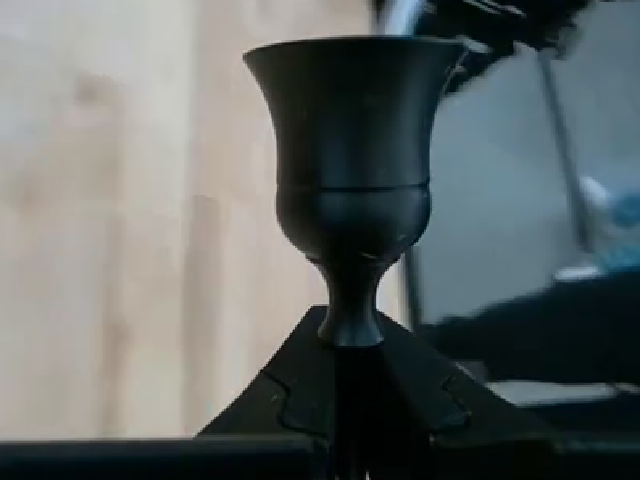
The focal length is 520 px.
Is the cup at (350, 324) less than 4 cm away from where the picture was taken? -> Nope
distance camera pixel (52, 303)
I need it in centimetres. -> 29.0 cm
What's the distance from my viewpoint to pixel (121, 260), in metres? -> 0.320 m
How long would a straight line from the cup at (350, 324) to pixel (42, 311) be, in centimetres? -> 25.4 cm
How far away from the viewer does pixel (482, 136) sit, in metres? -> 1.940 m
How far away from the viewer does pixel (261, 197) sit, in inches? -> 15.4 in
